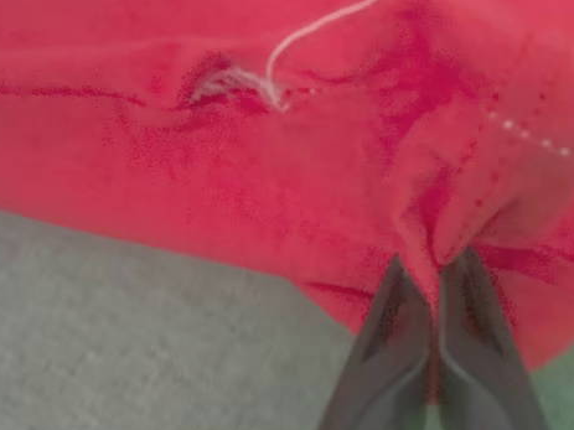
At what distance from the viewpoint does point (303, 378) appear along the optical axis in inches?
4.86

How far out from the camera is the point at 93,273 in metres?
0.14

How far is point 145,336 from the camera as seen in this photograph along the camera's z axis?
0.13m

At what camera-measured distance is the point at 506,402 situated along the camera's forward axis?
6.8 centimetres

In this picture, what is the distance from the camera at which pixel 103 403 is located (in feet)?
0.43

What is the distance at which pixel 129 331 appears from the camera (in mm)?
134

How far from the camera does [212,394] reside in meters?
0.13

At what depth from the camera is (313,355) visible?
0.12m

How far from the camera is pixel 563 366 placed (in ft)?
0.37

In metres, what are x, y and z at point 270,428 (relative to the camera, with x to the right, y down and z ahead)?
(-0.002, 0.040, 0.122)
